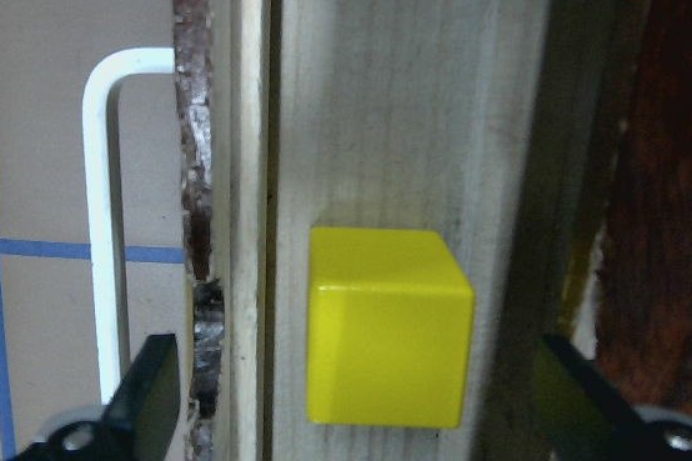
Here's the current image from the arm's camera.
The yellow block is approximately 4.8 cm in width.
